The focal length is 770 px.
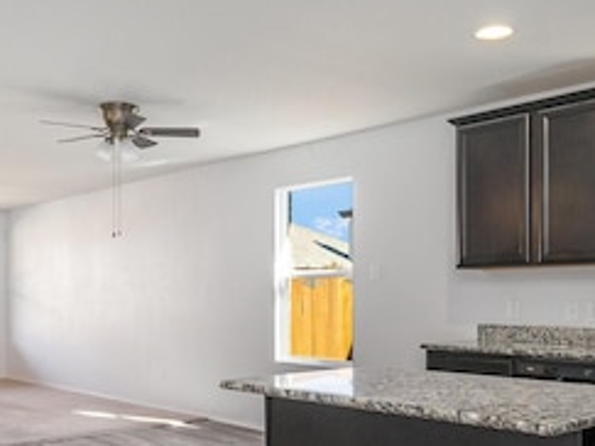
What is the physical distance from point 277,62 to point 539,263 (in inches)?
75.2

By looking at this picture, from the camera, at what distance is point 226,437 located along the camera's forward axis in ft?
20.8

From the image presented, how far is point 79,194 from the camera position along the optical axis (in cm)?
932

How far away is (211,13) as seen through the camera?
11.7ft

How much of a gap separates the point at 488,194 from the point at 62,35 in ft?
8.74

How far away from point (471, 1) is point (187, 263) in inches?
186

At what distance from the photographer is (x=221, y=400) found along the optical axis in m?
7.08

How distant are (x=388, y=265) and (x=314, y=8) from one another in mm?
2680

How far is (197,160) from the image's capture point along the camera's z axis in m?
7.24

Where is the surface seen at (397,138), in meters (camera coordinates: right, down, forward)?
(0.72, -0.60, 5.83)

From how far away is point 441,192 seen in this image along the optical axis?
18.1 ft

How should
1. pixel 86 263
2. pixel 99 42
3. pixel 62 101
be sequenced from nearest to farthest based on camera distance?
pixel 99 42, pixel 62 101, pixel 86 263

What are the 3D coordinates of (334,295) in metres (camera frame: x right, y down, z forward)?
(0.29, 0.61, 6.35)

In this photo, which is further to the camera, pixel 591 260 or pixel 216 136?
pixel 216 136

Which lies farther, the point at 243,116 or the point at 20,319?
the point at 20,319

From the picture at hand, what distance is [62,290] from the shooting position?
9.63 m

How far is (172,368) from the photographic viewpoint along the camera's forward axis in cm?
775

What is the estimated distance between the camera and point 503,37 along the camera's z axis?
400cm

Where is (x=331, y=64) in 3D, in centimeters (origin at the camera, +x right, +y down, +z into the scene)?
(18, -86, 439)

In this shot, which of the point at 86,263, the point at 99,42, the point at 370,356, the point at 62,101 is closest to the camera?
the point at 99,42

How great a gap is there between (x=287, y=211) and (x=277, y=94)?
6.46 feet

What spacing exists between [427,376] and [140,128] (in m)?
3.06

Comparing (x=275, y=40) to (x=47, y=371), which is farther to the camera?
(x=47, y=371)
